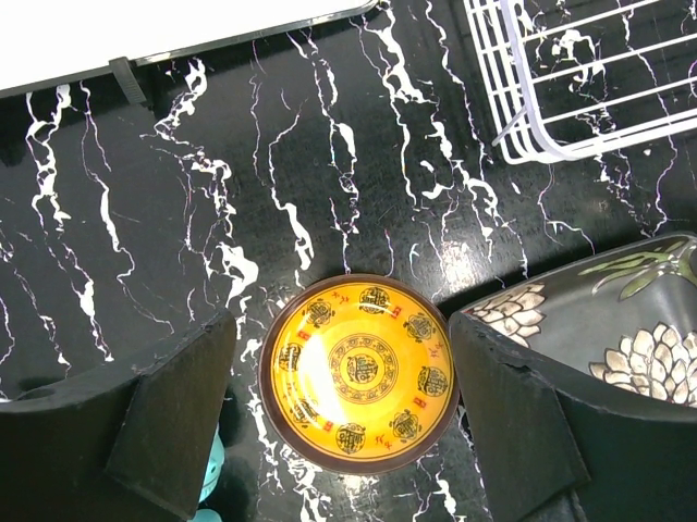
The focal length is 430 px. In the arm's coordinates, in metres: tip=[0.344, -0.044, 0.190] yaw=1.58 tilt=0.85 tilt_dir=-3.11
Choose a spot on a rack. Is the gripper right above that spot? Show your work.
Rack: pixel (589, 78)
Where the gripper would land: (353, 288)
Error right in the image ≈ 0.176 m
Error up in the image ≈ 0.160 m
Image right, in the arm's axes = (cos(yaw), sin(yaw)) = (cos(1.58), sin(1.58)) = (-0.009, 1.000)
Image up, in the arm's axes = (-sin(yaw), cos(yaw)) = (-1.000, -0.009)
Move = error right * image right + error up * image up = 0.176 * (-0.009, 1.000) + 0.160 * (-1.000, -0.009) = (-0.162, 0.175) m
Target = tip + move = (0.344, -0.044) + (-0.162, 0.175) = (0.182, 0.131) m
Length of the move = sqrt((-0.162)^2 + 0.175^2) = 0.238 m
Lined up (within 0.02 m)? 0.238 >= 0.02, so no
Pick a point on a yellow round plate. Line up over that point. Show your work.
Yellow round plate: pixel (356, 372)
Where the gripper would land: (353, 288)
Error right in the image ≈ 0.003 m
Error up in the image ≈ -0.065 m
Image right, in the arm's axes = (cos(yaw), sin(yaw)) = (cos(1.58), sin(1.58)) = (-0.009, 1.000)
Image up, in the arm's axes = (-sin(yaw), cos(yaw)) = (-1.000, -0.009)
Move = error right * image right + error up * image up = 0.003 * (-0.009, 1.000) + (-0.065) * (-1.000, -0.009) = (0.065, 0.004) m
Target = tip + move = (0.344, -0.044) + (0.065, 0.004) = (0.409, -0.040) m
Length of the move = sqrt(0.065^2 + 0.004^2) = 0.065 m
Lined up before moving (within 0.02 m)? 0.065 >= 0.02, so no
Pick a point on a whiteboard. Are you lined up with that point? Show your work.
Whiteboard: pixel (66, 40)
Where the gripper would land: (353, 288)
Error right in the image ≈ -0.196 m
Error up in the image ≈ 0.169 m
Image right, in the arm's axes = (cos(yaw), sin(yaw)) = (cos(1.58), sin(1.58)) = (-0.009, 1.000)
Image up, in the arm's axes = (-sin(yaw), cos(yaw)) = (-1.000, -0.009)
Move = error right * image right + error up * image up = -0.196 * (-0.009, 1.000) + 0.169 * (-1.000, -0.009) = (-0.167, -0.198) m
Target = tip + move = (0.344, -0.044) + (-0.167, -0.198) = (0.177, -0.242) m
Length of the move = sqrt((-0.167)^2 + (-0.198)^2) = 0.259 m
Lined up (within 0.02 m)? 0.259 >= 0.02, so no
